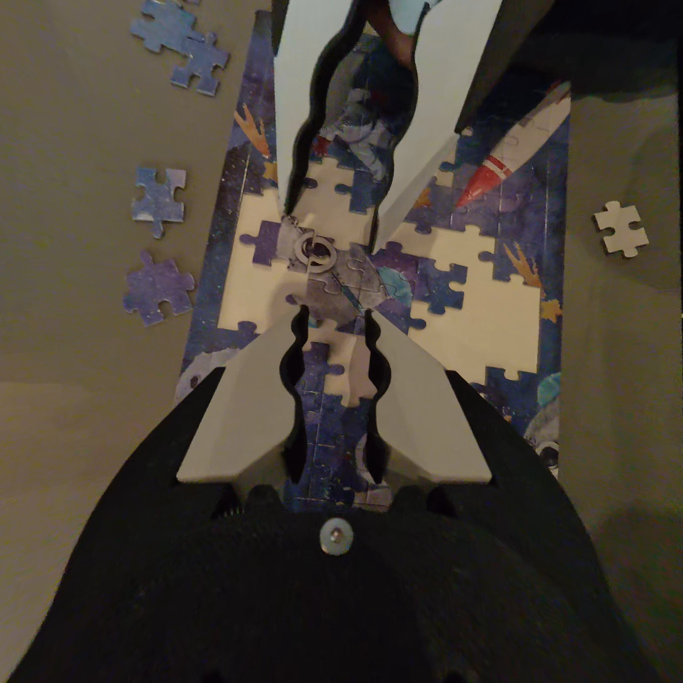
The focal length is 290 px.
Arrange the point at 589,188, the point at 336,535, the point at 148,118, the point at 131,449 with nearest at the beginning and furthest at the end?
1. the point at 336,535
2. the point at 131,449
3. the point at 148,118
4. the point at 589,188

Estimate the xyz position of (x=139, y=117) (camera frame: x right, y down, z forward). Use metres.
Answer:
(-0.118, -0.131, 0.167)

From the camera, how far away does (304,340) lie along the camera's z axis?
0.110 metres

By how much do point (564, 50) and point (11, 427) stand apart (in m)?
0.408

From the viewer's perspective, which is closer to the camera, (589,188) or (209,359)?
(209,359)

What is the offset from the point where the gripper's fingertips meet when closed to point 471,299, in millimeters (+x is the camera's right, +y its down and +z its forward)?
(79, -11, 20)

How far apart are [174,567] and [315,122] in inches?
6.56

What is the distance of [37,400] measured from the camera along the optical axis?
0.474 ft

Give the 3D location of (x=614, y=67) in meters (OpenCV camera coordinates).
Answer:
(0.194, -0.195, 0.203)

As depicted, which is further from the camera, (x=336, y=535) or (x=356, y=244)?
(x=356, y=244)

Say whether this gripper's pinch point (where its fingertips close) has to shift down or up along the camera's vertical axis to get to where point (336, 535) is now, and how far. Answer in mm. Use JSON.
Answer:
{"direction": "down", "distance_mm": 50}

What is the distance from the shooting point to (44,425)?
0.143 m

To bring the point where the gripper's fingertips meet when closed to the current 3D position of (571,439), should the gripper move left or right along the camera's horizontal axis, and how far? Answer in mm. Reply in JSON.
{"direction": "right", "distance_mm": 134}

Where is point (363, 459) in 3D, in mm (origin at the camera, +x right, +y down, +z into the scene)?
(12, 64, 155)

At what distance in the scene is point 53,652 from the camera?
4.1 cm

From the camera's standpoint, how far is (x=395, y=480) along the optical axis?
2.87 inches

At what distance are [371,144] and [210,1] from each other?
137 mm

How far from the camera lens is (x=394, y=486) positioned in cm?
7.6

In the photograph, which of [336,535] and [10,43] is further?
[10,43]

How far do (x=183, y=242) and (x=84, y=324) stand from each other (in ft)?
0.219

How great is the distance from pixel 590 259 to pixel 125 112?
0.297 metres

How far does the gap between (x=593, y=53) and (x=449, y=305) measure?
8.58 inches

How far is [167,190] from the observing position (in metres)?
0.163

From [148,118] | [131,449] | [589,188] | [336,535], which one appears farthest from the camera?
[589,188]

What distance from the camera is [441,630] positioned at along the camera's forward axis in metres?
0.041

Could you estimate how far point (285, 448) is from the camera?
2.74 inches

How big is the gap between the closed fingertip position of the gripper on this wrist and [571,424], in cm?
15.1
